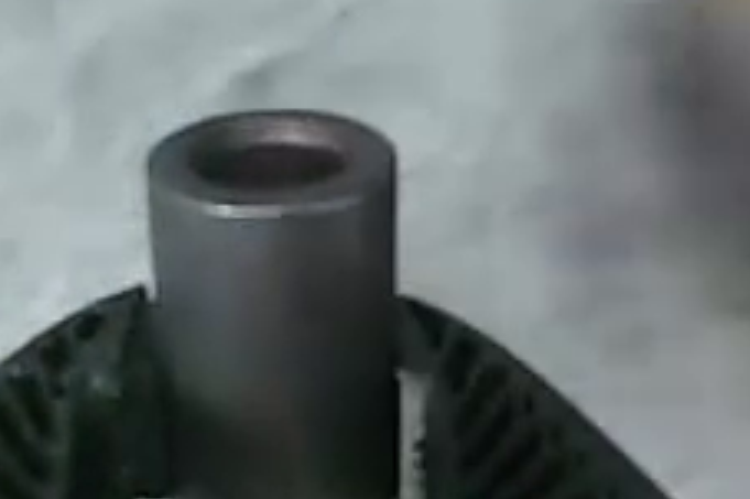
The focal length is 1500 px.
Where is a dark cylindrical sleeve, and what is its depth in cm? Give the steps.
Position in the image: (279, 266)
Opposite edges: (163, 360), (398, 360)
Span in pixels = 398 - 163 = 235 px
Actual span: about 2.0 cm
Distance from the camera = focal length * actual span / span in pixels = 1500 * 2.0 / 235 = 12.8 cm
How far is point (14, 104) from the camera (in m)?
0.161
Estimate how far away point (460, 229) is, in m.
0.165
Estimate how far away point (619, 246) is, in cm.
16.5
